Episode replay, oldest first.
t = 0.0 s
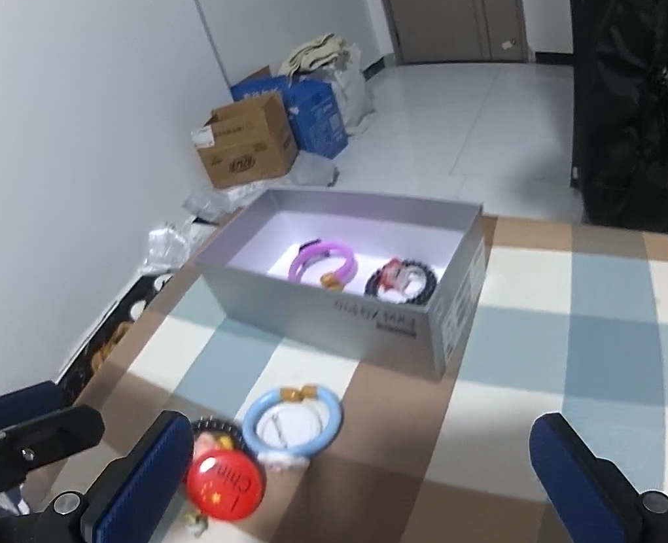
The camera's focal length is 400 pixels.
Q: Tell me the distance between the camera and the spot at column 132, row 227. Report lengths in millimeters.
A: about 1079 mm
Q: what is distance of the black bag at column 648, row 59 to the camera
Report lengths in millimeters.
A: about 259 mm
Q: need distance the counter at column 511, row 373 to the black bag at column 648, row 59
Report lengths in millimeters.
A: about 336 mm
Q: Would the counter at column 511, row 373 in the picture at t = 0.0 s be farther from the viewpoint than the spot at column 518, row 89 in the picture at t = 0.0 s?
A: no
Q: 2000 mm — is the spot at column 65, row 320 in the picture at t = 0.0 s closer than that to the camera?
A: yes
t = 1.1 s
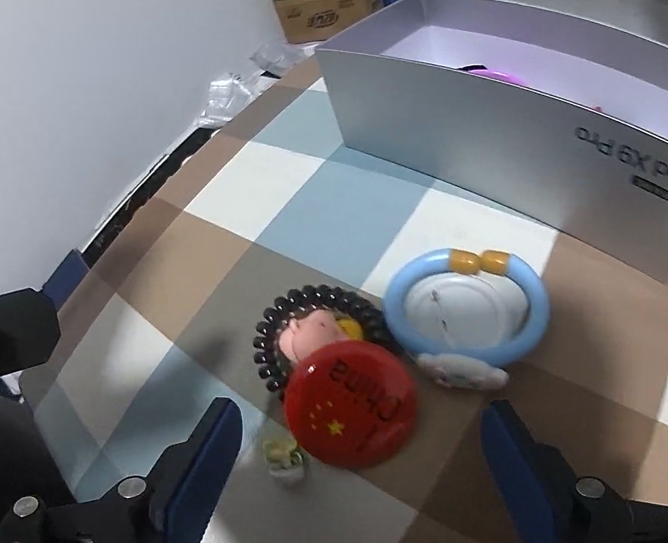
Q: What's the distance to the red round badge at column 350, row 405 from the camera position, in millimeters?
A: about 121 mm
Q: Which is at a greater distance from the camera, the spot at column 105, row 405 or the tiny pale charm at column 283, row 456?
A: the spot at column 105, row 405
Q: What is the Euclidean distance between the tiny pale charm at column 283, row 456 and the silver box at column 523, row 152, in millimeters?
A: about 142 mm
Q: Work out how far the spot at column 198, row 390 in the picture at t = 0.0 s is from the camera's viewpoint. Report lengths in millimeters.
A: about 270 mm
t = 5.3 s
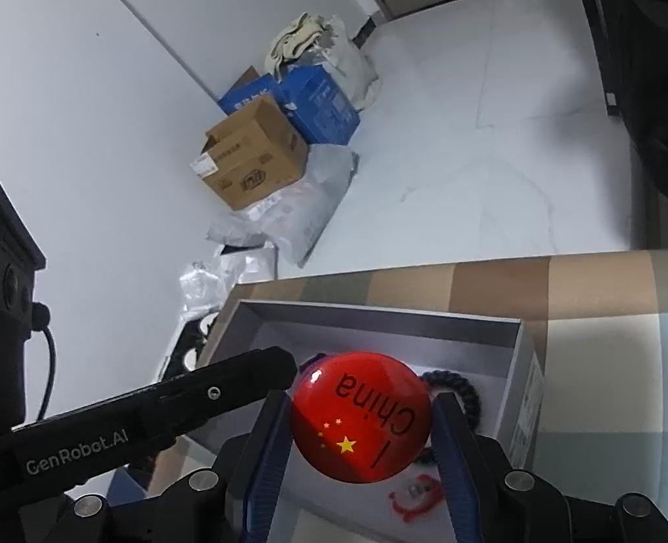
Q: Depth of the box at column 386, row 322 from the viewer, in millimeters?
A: about 196 mm
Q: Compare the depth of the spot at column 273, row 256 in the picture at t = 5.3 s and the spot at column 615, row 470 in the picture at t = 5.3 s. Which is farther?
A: the spot at column 273, row 256 in the picture at t = 5.3 s
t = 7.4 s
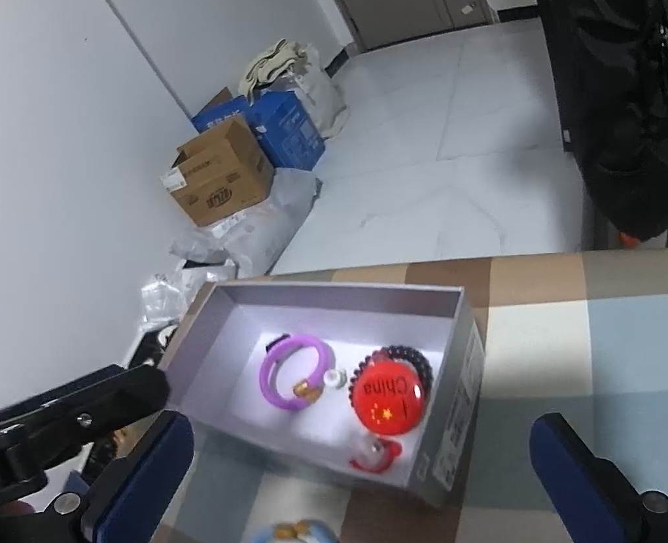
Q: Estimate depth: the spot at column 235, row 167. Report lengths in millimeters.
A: about 1066 mm
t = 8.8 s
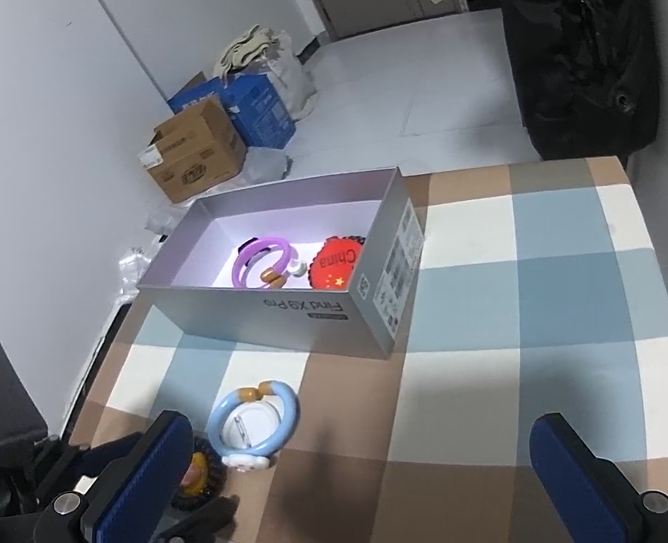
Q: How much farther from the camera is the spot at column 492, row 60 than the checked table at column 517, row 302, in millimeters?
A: about 1147 mm
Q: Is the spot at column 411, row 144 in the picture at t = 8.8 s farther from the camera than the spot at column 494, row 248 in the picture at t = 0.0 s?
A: yes
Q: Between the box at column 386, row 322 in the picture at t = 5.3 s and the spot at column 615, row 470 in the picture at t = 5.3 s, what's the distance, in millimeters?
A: about 134 mm
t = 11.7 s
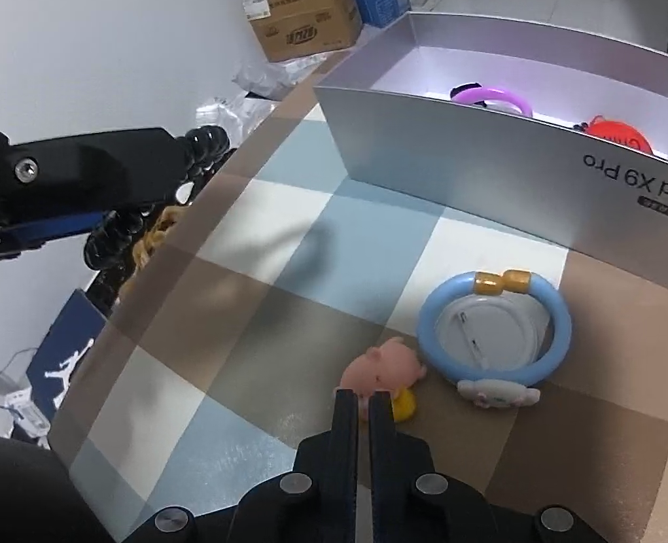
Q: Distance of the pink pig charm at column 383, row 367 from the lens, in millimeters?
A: about 146 mm
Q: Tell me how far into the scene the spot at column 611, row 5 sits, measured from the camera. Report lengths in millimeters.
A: about 1038 mm
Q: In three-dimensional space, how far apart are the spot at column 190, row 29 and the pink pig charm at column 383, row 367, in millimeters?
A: about 1089 mm
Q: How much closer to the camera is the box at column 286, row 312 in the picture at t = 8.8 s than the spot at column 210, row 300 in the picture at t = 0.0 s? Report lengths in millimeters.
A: 127 mm
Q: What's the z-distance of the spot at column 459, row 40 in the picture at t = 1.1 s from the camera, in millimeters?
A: about 212 mm
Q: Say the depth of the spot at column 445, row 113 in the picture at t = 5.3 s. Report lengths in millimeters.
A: about 1157 mm
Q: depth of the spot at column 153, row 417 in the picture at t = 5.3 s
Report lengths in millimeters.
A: about 107 mm
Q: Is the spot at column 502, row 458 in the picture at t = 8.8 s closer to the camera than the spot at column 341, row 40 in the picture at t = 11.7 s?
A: yes
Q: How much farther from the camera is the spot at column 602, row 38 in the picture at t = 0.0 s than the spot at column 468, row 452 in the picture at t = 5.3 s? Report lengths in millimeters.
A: 214 mm
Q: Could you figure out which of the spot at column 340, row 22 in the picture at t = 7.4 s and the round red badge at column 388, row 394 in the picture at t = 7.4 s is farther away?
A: the spot at column 340, row 22 in the picture at t = 7.4 s
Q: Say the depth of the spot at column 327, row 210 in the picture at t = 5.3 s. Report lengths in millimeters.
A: about 1115 mm
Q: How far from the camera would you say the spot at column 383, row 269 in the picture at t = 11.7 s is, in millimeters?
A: about 184 mm
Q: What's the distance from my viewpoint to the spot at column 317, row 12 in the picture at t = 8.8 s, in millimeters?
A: about 2165 mm
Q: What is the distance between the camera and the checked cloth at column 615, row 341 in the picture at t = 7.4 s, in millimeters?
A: about 182 mm
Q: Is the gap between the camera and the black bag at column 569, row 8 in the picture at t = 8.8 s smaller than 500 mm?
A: yes
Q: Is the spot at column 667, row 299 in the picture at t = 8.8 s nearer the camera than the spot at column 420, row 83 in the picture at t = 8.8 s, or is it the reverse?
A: the spot at column 667, row 299 in the picture at t = 8.8 s
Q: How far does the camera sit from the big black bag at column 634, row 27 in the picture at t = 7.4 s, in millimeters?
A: about 204 mm
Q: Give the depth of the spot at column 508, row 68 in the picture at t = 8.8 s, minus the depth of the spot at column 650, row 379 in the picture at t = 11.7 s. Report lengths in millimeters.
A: 1155 mm
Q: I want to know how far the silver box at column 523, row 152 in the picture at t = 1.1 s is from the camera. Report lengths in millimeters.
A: about 138 mm
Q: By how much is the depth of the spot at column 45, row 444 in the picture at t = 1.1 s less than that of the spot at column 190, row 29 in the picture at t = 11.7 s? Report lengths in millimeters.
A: 726 mm
